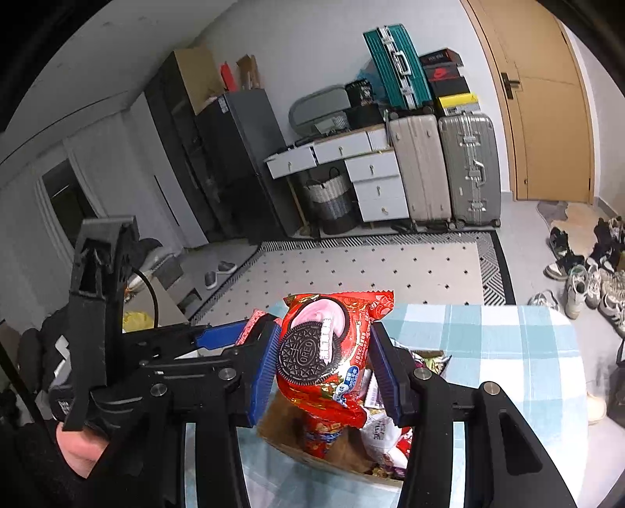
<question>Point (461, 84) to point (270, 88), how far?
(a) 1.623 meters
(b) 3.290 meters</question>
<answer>(a) 1.623 meters</answer>
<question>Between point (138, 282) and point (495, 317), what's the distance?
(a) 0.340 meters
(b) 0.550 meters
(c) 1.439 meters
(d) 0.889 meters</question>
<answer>(c) 1.439 meters</answer>
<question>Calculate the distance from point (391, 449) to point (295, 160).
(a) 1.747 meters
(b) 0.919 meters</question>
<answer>(a) 1.747 meters</answer>
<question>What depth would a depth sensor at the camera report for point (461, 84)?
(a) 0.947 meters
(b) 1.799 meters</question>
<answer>(a) 0.947 meters</answer>
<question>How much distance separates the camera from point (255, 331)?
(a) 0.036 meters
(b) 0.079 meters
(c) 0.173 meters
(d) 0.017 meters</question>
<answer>(c) 0.173 meters</answer>
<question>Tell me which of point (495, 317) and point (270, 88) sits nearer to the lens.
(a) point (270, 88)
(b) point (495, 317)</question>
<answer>(b) point (495, 317)</answer>
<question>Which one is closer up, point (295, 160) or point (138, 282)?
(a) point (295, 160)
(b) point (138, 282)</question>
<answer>(b) point (138, 282)</answer>
